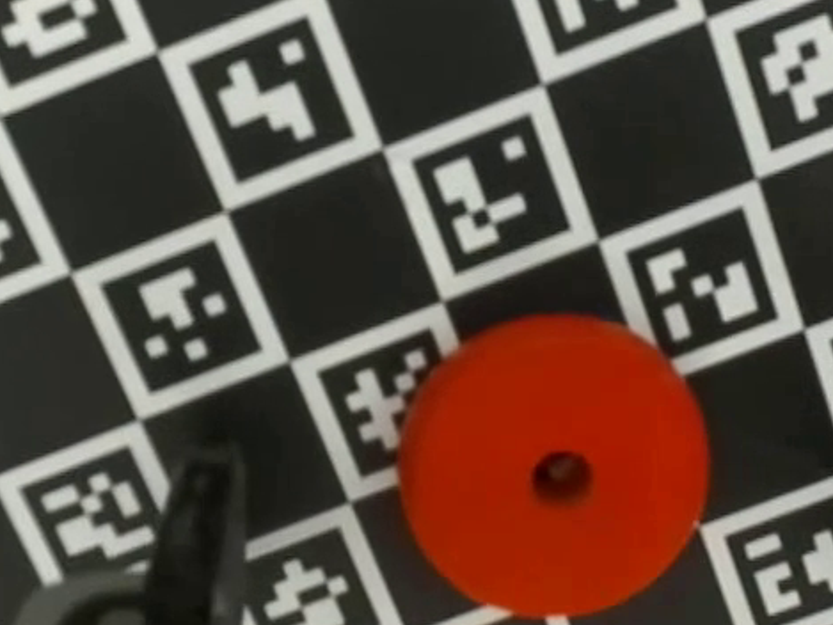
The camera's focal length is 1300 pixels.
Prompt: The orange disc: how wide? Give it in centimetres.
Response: It measures about 3.6 centimetres.

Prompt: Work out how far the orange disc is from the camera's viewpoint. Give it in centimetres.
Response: I'd estimate 15.2 centimetres.

